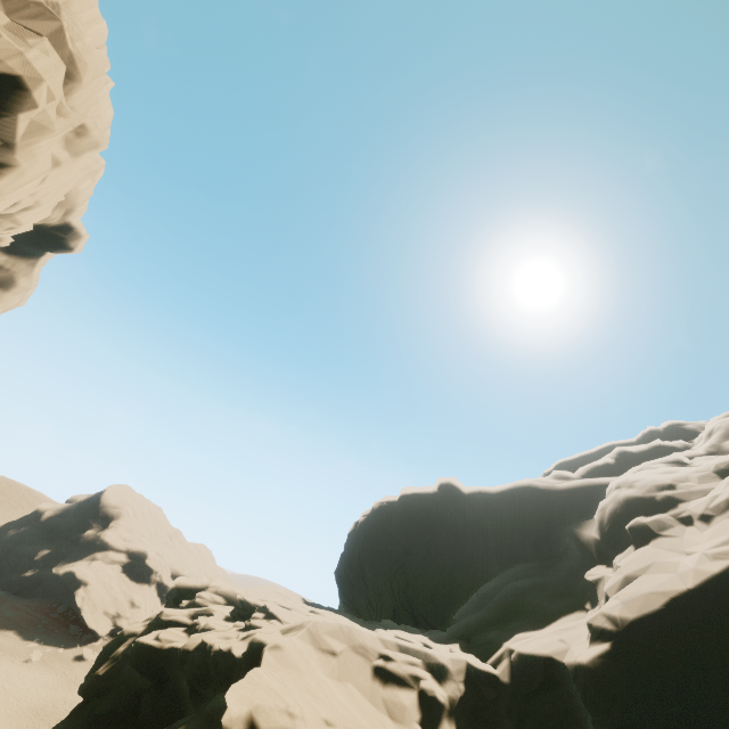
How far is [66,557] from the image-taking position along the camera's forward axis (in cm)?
6381

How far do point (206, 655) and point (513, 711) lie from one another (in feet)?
37.3

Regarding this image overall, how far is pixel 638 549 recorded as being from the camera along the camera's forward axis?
1678 centimetres

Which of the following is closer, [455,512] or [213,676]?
[213,676]

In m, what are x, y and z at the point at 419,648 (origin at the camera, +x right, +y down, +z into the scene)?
(2.13, 10.96, 14.05)

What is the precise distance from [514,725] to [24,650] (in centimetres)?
6263

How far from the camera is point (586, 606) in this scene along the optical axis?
1708cm

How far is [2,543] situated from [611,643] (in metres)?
93.7

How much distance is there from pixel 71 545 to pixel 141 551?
12698 mm

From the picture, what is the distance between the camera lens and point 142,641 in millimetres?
16203

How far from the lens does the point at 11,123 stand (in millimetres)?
19047

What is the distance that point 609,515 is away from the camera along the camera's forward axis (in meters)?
21.0

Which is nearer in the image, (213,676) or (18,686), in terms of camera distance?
(213,676)

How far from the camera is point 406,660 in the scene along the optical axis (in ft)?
43.4

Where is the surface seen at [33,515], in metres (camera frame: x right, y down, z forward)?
(-69.05, 31.49, 76.06)

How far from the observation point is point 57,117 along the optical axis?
20.8m

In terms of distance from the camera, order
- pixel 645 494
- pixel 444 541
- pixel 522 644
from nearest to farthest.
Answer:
pixel 522 644 < pixel 645 494 < pixel 444 541

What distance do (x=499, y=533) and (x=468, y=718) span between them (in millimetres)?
17005

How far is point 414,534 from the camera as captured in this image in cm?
3281

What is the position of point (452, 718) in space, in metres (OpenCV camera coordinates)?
(3.12, 12.52, 12.90)

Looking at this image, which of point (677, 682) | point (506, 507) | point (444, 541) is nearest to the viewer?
point (677, 682)

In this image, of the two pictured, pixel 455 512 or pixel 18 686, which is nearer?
pixel 455 512

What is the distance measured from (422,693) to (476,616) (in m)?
8.16
